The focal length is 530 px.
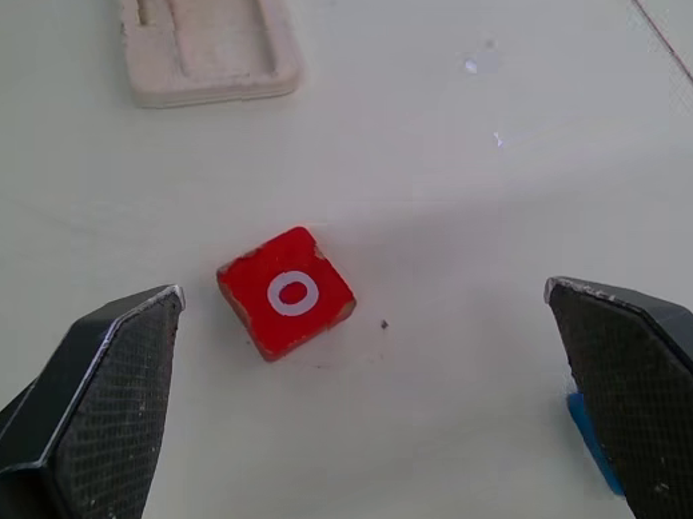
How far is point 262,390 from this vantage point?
5.34 inches

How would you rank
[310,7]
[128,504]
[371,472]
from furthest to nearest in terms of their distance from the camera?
[310,7]
[371,472]
[128,504]

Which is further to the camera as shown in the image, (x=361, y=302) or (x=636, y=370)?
(x=361, y=302)

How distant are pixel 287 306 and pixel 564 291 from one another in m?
0.071

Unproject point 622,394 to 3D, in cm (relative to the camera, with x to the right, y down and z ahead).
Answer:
(4.2, 2.0, 8.1)

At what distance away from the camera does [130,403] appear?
2.85 inches

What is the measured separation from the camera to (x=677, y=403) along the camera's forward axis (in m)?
0.069

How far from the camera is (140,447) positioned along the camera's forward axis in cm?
7.4

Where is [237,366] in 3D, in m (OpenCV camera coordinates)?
(-0.029, 0.028, 0.138)

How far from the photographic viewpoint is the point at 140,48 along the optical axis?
0.598 feet

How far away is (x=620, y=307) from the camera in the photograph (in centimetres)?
8.2

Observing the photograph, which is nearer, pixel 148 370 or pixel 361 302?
pixel 148 370

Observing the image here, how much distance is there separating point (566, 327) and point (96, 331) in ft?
0.265

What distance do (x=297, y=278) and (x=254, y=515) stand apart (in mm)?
61

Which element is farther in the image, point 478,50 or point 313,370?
point 478,50

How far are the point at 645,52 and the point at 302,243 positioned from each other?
17.1cm

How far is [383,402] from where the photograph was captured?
0.138 metres

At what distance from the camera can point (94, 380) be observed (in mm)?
64

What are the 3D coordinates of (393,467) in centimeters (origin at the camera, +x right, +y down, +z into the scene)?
(1.1, 5.1, 12.9)

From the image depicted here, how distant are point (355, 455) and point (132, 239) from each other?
0.088 meters

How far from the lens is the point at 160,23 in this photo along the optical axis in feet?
0.618

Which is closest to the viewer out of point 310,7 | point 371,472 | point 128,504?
point 128,504

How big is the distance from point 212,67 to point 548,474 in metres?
0.161
